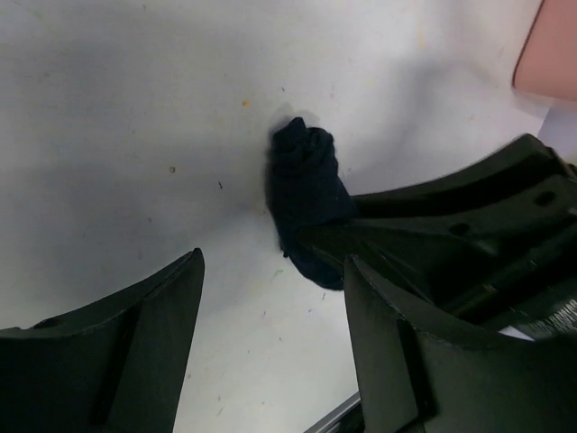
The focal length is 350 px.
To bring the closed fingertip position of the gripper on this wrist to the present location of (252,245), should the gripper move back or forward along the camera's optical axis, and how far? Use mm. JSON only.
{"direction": "forward", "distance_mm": 47}

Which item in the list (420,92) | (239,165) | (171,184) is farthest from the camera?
(420,92)

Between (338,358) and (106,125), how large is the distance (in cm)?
30.7

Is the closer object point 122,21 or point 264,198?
point 122,21

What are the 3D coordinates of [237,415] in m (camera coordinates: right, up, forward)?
(-0.037, -0.146, 0.259)

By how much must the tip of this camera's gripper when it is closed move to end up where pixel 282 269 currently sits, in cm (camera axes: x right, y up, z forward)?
(0.3, -1.4, 7.5)

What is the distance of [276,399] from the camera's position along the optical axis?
0.291 metres

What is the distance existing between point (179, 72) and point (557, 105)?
631 mm

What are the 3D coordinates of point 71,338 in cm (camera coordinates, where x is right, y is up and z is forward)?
(-3.7, -2.0, 6.0)

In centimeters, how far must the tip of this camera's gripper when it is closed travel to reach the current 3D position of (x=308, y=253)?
4.9

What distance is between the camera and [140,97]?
12.5 cm

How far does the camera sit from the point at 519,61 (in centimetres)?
35.6

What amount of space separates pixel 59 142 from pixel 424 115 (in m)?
0.244

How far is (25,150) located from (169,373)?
0.269 feet

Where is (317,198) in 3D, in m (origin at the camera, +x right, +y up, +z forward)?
(0.015, 0.010, 0.170)

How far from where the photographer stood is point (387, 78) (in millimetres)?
219

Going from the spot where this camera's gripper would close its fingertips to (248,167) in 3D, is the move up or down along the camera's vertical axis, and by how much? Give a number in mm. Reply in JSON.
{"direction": "up", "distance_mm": 43}

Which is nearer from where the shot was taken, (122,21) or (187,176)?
(122,21)

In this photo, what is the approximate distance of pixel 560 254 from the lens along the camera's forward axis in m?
0.140

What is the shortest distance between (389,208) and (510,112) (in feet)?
1.073

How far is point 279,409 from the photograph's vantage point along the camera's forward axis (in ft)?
0.995

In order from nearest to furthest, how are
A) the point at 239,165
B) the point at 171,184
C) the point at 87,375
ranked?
the point at 87,375, the point at 171,184, the point at 239,165

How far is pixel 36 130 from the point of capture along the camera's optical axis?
0.353ft

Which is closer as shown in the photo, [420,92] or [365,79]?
[365,79]

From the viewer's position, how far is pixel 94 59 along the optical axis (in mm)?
111

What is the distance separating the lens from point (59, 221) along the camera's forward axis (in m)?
0.123

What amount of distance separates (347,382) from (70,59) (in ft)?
1.300
